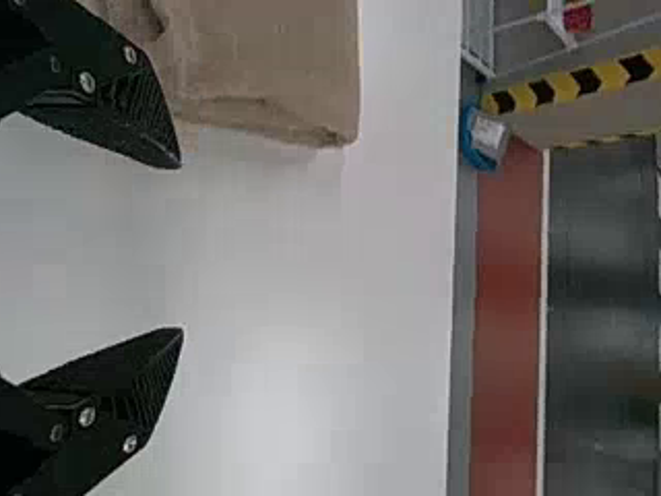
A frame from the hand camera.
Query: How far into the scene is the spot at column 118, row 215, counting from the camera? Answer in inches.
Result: 10.8 in
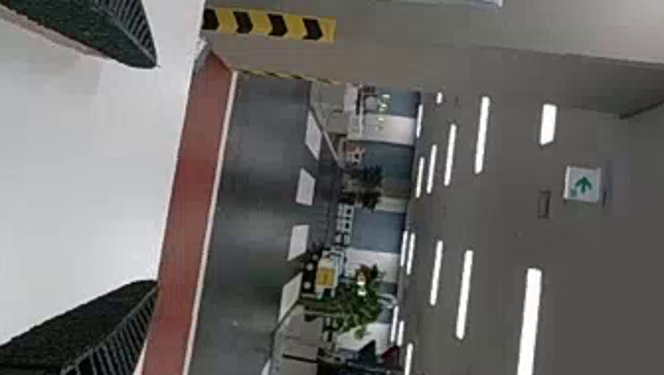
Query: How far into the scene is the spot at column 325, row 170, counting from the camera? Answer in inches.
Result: 382.3 in
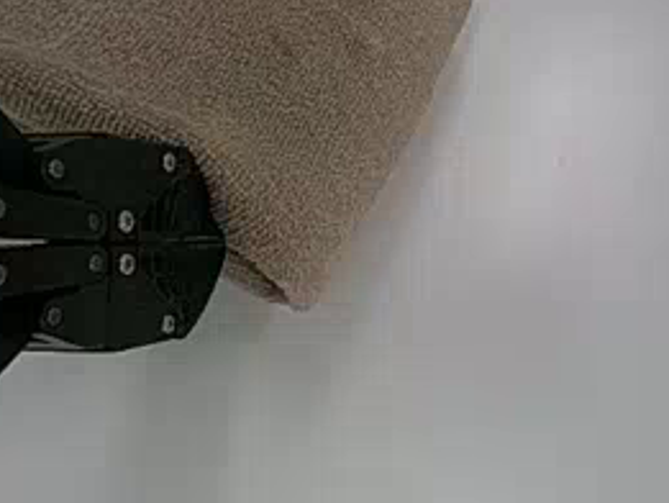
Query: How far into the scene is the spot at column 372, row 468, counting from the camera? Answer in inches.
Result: 9.2 in
